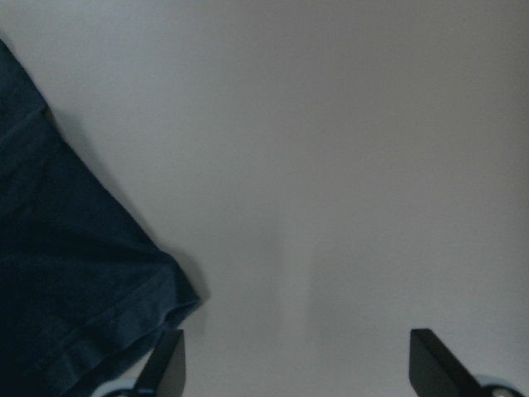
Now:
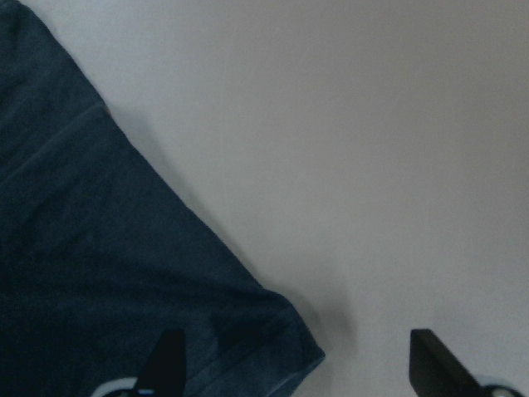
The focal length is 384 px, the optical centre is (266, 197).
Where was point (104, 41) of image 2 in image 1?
[50, 57]
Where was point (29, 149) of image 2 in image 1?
out of view
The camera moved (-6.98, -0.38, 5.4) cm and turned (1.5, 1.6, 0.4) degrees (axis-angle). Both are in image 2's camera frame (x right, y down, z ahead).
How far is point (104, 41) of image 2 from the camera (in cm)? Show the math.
Same point in image 1: (50, 57)
Lens distortion: small
Without the rotation = (50, 57) rotated by (-1.5, -1.6, -0.4) degrees = (37, 68)
Parallax in x = 37 − 104 = -67 px
Pixels from centre = 37 − 266 = -229 px
Depth = (focal length × move right − pixels from centre × move ahead) / parallax = (384 × (-6.98) − (-229) × 5.4) / (-67) = (-2680.32 − (-1236.6)) / (-67) = -1443.72 / (-67) = 21.5 cm
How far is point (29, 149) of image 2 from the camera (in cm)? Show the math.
Same point in image 1: out of view, so can't triangulate
Depth by eye ≈ 19.3 cm
